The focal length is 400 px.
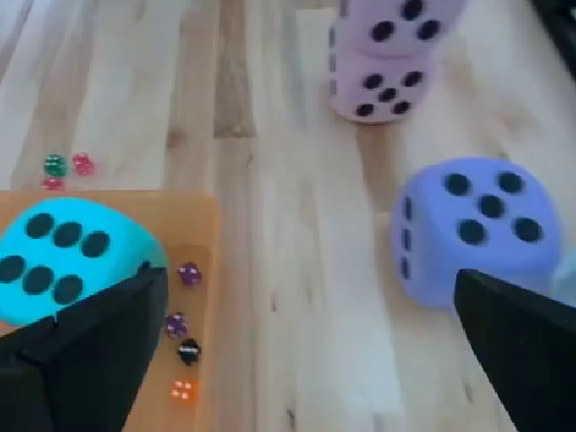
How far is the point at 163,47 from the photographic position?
0.426 meters

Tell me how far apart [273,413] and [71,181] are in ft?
0.833

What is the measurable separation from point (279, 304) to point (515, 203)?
0.169 metres

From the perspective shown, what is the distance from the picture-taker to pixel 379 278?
305 mm

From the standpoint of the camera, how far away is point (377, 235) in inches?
12.67

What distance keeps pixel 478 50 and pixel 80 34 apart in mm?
435

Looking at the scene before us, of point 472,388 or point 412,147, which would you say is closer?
point 472,388

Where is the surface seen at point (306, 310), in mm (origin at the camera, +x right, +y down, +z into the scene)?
(13, 69, 293)

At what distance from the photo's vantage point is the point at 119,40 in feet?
1.409

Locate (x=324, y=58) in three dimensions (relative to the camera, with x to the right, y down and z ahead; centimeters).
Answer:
(3.8, -16.6, 41.9)

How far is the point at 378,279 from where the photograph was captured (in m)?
0.304

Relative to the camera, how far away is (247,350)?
279mm

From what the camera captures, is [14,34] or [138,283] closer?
[138,283]

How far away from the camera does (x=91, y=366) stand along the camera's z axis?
0.070 metres

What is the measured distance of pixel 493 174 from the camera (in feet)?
0.833

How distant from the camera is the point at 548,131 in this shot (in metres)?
0.375

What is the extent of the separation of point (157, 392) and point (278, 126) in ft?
0.798

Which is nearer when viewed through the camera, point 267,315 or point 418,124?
point 267,315

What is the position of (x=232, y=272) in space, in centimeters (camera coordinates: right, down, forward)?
(-4.2, 4.3, 30.6)

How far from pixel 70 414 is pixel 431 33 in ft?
1.007

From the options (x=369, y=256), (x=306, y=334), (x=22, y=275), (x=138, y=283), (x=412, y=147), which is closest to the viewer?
(x=138, y=283)

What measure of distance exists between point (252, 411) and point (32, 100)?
35.9cm

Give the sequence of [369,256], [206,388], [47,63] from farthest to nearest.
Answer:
[47,63]
[369,256]
[206,388]
